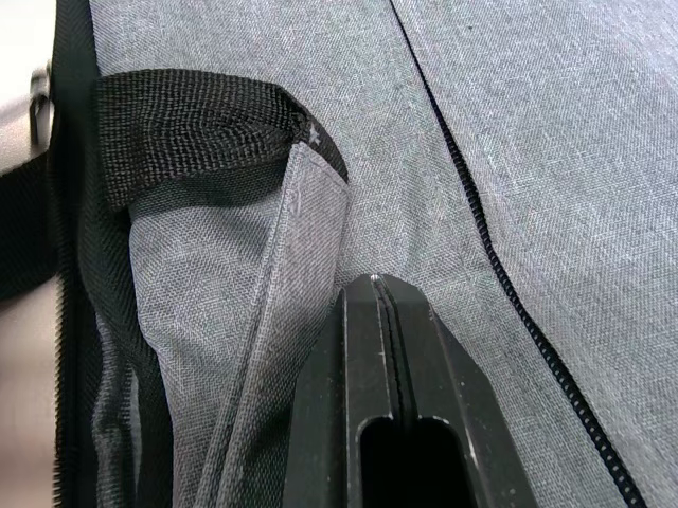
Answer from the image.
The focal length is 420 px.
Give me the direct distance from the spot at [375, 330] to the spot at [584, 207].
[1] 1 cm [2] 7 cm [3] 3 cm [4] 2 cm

[2] 7 cm

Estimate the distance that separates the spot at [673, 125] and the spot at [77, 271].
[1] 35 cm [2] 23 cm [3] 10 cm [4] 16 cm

[4] 16 cm

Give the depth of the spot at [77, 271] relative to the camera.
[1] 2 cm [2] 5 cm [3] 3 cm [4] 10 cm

[4] 10 cm

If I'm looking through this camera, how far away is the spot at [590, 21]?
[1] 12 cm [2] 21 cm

[1] 12 cm

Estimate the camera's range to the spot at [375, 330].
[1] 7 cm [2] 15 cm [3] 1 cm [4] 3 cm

[1] 7 cm

